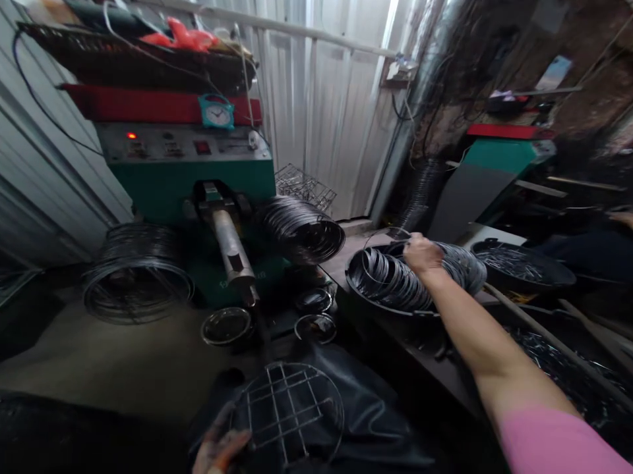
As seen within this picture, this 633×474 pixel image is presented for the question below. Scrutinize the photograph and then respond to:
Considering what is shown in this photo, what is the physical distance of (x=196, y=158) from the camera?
1.679 feet

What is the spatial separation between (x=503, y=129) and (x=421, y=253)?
1.38 m

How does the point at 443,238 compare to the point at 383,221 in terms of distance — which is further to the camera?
the point at 383,221

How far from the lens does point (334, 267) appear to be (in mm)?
803

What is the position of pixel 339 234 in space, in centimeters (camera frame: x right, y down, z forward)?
(6.2, -0.9, 55.8)

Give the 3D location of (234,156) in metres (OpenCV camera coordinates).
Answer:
(-0.207, -0.269, 0.540)

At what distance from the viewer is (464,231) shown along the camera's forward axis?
1511 mm

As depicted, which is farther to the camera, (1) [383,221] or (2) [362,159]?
(1) [383,221]

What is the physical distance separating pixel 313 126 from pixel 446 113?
1.32 meters

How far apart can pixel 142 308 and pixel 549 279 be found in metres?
1.66

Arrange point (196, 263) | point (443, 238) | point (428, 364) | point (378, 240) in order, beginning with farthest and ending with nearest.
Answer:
point (443, 238) → point (378, 240) → point (196, 263) → point (428, 364)

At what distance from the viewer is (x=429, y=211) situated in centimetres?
164.9

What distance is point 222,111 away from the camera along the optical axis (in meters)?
0.50

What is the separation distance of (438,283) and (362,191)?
1.39 metres

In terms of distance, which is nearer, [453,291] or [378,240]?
[453,291]

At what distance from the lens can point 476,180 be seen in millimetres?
1337

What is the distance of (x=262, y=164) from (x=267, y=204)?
0.14 meters

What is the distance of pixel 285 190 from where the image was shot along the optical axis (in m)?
0.76

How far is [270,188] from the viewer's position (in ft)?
2.04

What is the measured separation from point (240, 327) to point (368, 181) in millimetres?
1458

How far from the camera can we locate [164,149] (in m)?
0.49

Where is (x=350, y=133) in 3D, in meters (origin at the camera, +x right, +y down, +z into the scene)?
(0.202, -0.805, 1.248)

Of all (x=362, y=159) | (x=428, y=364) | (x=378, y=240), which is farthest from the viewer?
(x=362, y=159)
